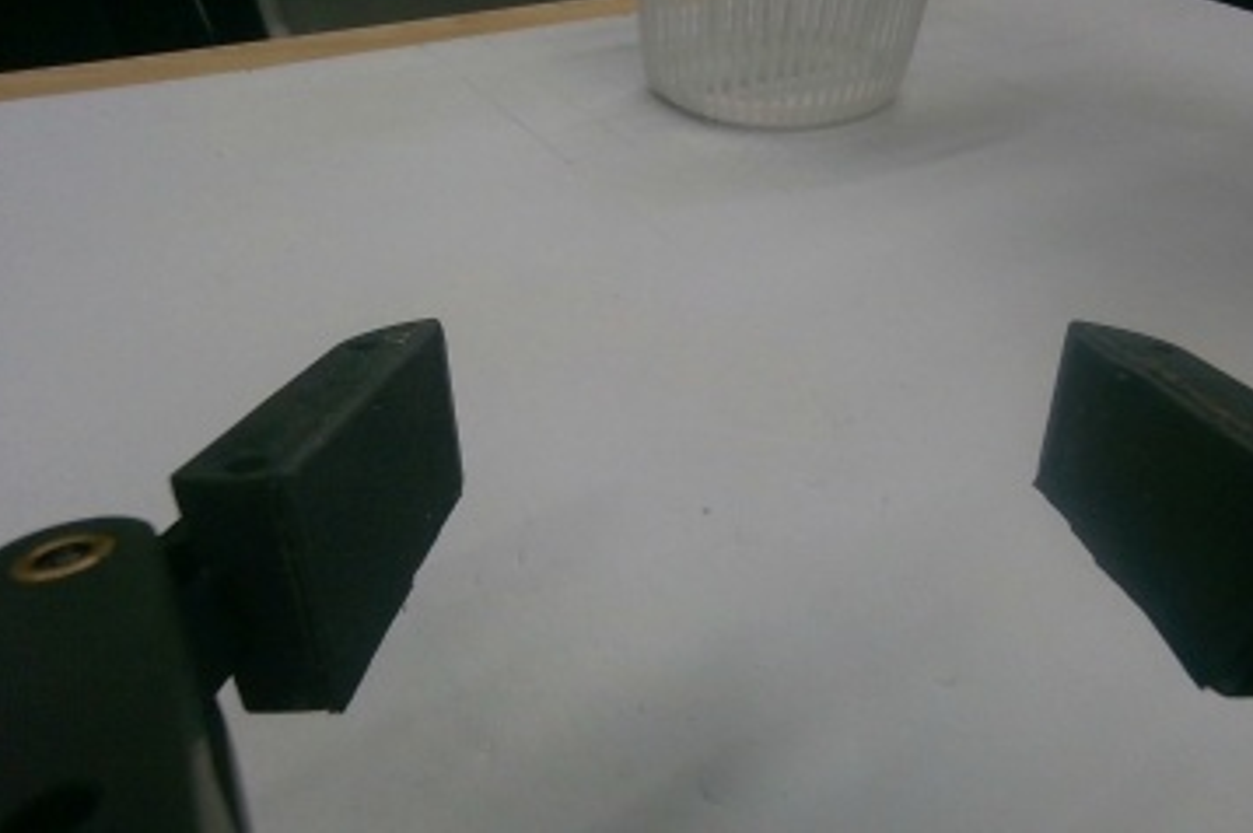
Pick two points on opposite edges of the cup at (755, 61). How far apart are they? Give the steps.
Real span ≈ 11.8 cm
Endpoints: (645, 61), (908, 61)
Span in pixels = 908 - 645 = 263 px
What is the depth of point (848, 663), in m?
0.151
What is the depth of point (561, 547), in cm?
16.6
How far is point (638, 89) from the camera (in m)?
0.361
